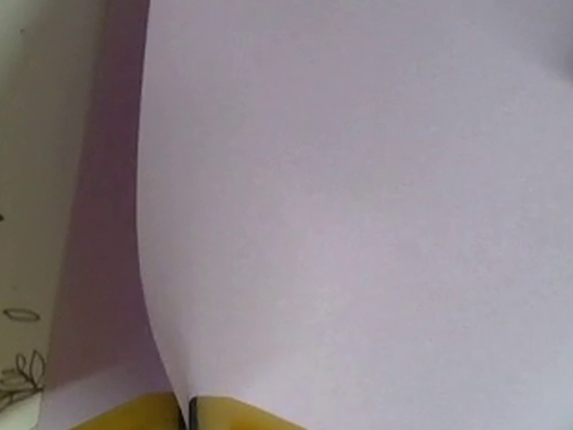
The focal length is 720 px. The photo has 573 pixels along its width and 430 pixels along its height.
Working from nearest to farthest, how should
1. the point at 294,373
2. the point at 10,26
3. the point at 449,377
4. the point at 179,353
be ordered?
the point at 10,26
the point at 179,353
the point at 294,373
the point at 449,377

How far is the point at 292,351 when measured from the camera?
118 mm

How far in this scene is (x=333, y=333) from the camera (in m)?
0.124

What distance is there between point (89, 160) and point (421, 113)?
0.054m

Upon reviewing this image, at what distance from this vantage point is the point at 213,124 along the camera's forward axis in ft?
0.298

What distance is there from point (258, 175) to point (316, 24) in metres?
0.021

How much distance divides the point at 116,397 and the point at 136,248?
0.028 metres

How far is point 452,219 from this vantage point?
13.4 centimetres

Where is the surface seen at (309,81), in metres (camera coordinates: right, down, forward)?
(0.003, -0.018, 0.097)

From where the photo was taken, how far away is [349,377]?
0.135 m

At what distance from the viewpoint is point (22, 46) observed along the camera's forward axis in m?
0.075

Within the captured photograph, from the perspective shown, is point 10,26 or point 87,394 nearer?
point 10,26

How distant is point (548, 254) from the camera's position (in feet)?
0.533

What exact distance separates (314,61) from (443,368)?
86mm

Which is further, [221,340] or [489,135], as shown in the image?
[489,135]

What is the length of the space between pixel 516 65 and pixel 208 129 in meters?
0.061

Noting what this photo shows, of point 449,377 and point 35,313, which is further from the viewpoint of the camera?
point 449,377

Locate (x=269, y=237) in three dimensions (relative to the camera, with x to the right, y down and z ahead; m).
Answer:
(-0.003, 0.003, 0.104)

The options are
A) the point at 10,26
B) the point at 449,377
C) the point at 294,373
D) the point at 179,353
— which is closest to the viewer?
the point at 10,26

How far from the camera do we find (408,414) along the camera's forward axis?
0.521ft

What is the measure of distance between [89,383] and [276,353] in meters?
0.030

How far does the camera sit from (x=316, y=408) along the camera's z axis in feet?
0.432

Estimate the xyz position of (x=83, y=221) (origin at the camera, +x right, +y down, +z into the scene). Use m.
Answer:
(-0.027, 0.001, 0.092)
